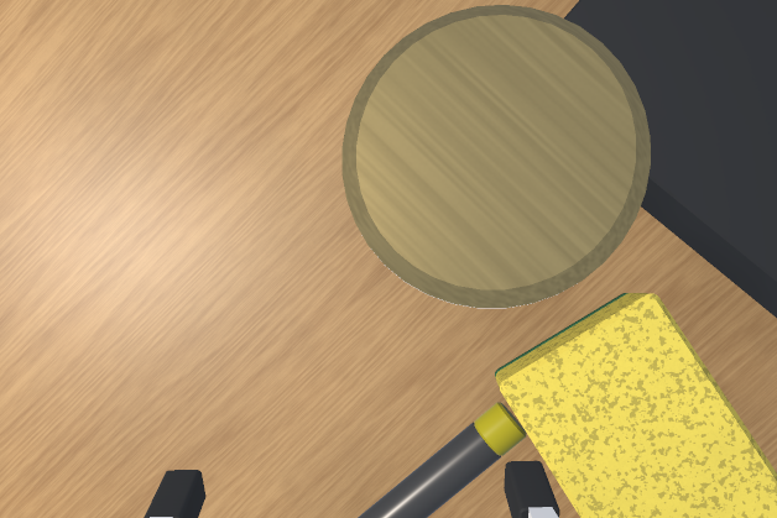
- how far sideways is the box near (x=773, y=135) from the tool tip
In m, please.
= right by 0.139
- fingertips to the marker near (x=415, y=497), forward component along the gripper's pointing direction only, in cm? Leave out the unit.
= 5.1
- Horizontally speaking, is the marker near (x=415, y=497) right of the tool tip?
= yes
